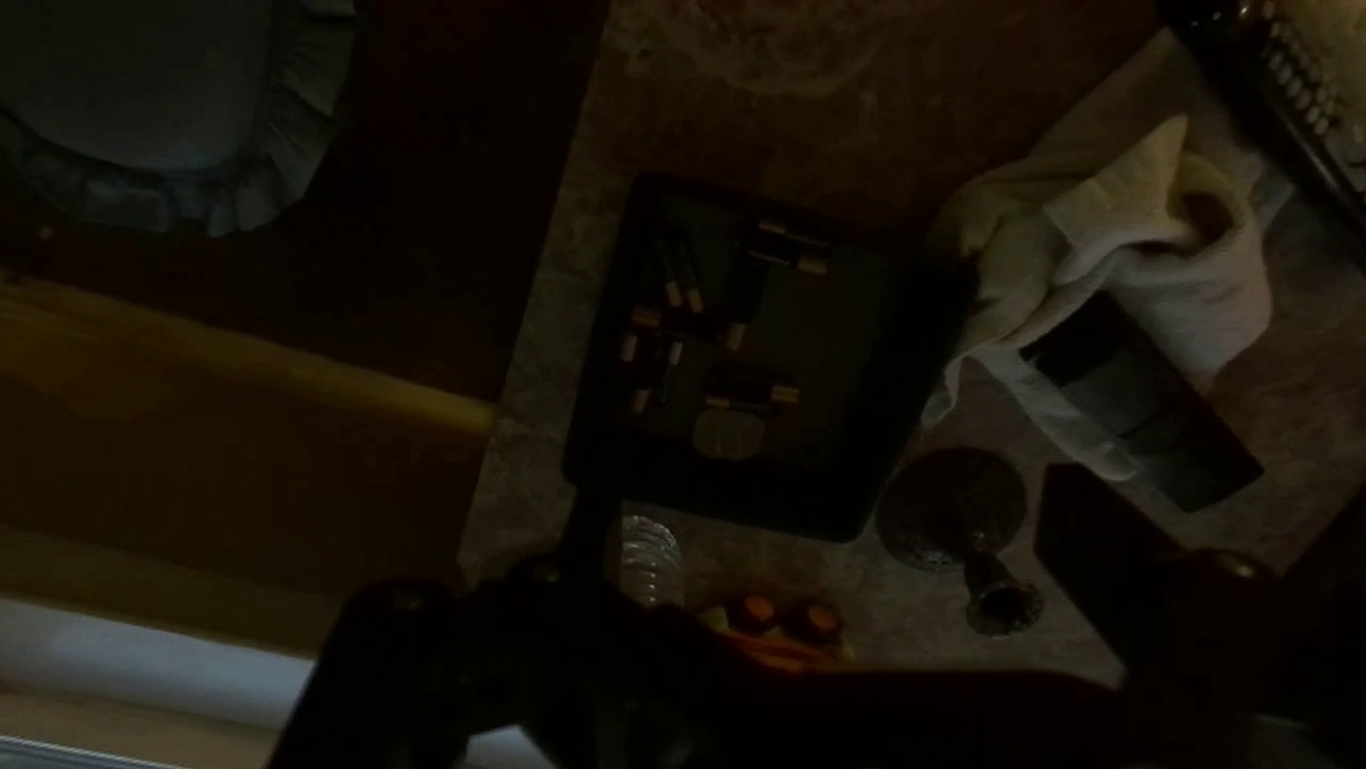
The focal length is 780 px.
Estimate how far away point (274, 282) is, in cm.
95.9
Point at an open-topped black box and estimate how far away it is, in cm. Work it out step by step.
Position in the image: (839, 332)
Edge pixels: (594, 321), (919, 415)
Apparent size = √((919 − 594)² + (415 − 321)²) = 338 px
True size ≈ 17.6 cm
Distance from the camera = focal length × true size ÷ apparent size = 780 × 17.6 ÷ 338 = 40.6 cm
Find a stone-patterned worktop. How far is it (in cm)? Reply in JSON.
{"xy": [736, 118], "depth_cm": 38.5}
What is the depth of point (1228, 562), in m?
0.115
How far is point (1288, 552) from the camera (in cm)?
52.3
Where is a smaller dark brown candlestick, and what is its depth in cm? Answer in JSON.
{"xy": [949, 507], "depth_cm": 47.9}
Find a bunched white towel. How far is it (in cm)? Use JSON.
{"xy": [1153, 282], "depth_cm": 36.1}
